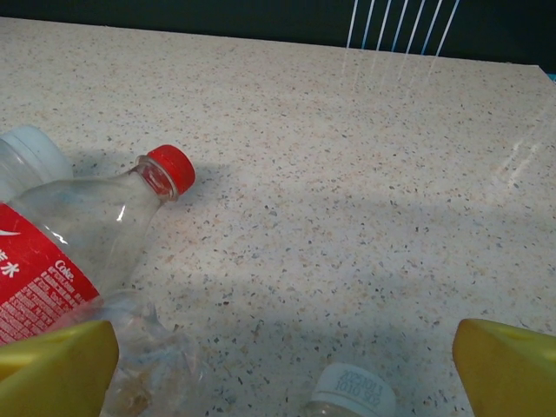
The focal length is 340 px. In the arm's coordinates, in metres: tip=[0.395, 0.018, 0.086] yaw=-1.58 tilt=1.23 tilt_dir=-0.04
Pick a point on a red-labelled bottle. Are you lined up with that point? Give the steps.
Red-labelled bottle: at (79, 244)
Going straight down, the gripper lands at: (271, 411)
Error right in the picture ≈ -0.085 m
Error up in the picture ≈ 0.050 m
Picture right, in the arm's axes = (cos(yaw), sin(yaw)) = (cos(-1.58), sin(-1.58)) = (-0.009, -1.000)
Picture up, in the arm's axes = (-sin(yaw), cos(yaw)) = (1.000, -0.009)
Move = error right × picture right + error up × picture up = -0.085 × (-0.009, -1.000) + 0.050 × (1.000, -0.009) = (0.051, 0.085) m
Target = tip + move = (0.395, 0.018) + (0.051, 0.085) = (0.446, 0.103) m
Length of the move = √(0.051² + 0.085²) = 0.099 m
Lined up (within 0.02 m)? 0.099 ≥ 0.02, so no
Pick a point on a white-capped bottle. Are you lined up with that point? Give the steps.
White-capped bottle: at (352, 391)
Going straight down, the gripper lands at: (271, 411)
Error right in the picture ≈ 0.029 m
Error up in the picture ≈ 0.000 m
Picture right, in the arm's axes = (cos(yaw), sin(yaw)) = (cos(-1.58), sin(-1.58)) = (-0.009, -1.000)
Picture up, in the arm's axes = (-sin(yaw), cos(yaw)) = (1.000, -0.009)
Move = error right × picture right + error up × picture up = 0.029 × (-0.009, -1.000) + 0.000 × (1.000, -0.009) = (0.000, -0.029) m
Target = tip + move = (0.395, 0.018) + (0.000, -0.029) = (0.395, -0.011) m
Length of the move = √(0.000² + (-0.029)²) = 0.029 m
Lined up (within 0.02 m)? 0.029 ≥ 0.02, so no
